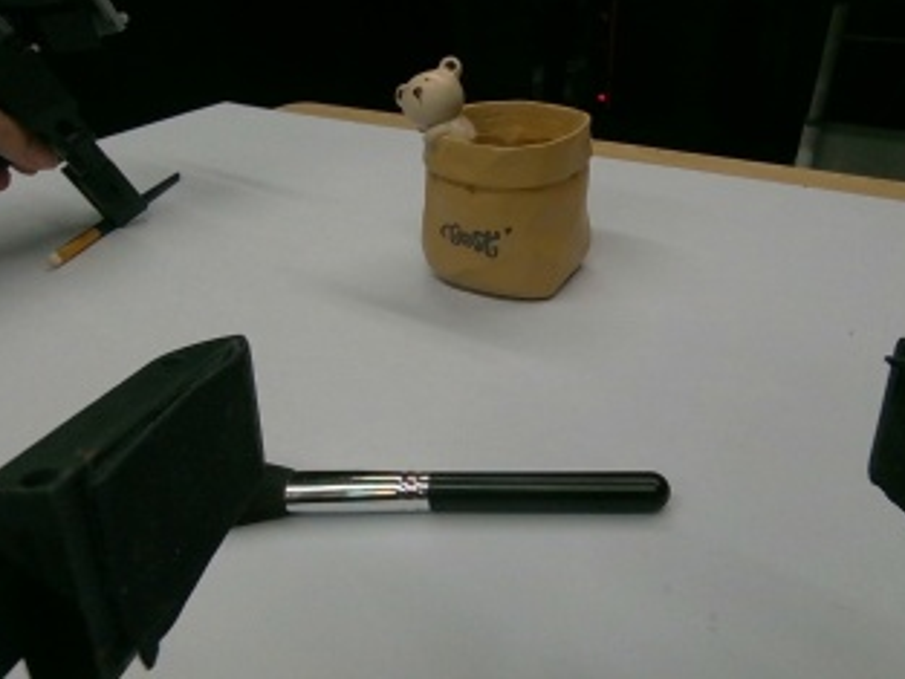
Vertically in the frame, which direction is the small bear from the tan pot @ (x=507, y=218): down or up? up
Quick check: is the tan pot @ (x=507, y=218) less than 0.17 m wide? yep
